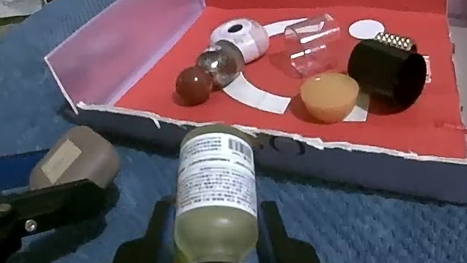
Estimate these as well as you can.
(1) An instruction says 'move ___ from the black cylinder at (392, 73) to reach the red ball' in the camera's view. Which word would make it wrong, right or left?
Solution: right
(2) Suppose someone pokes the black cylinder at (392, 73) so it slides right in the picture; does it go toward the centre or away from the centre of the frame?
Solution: away from the centre
